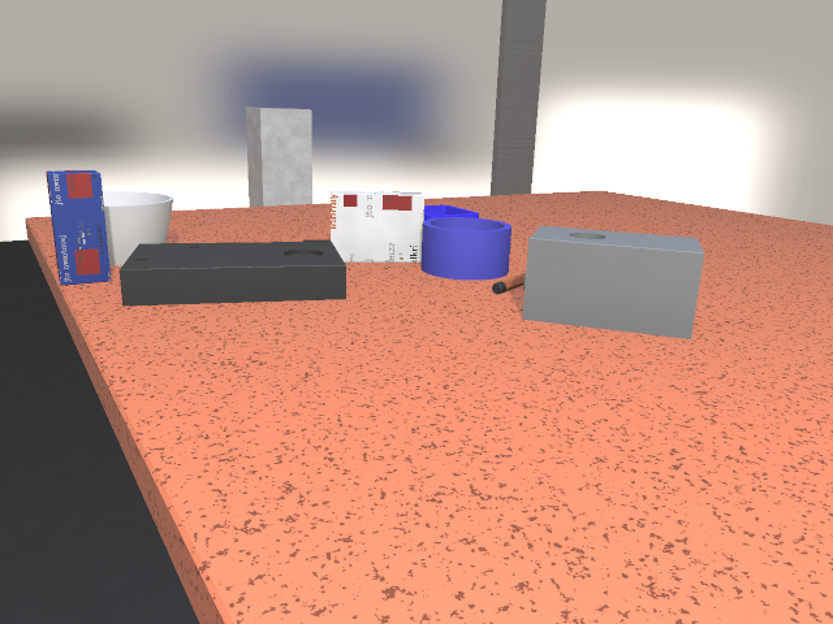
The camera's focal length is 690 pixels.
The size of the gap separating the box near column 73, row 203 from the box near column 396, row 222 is 8 inches.
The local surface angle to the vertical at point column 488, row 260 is 0°.
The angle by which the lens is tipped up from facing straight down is 73°.
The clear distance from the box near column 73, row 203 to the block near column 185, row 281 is 1 inch.
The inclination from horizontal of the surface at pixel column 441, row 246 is 90°.
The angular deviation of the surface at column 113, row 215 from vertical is 11°.
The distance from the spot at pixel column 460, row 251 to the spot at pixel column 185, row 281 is 10 inches.
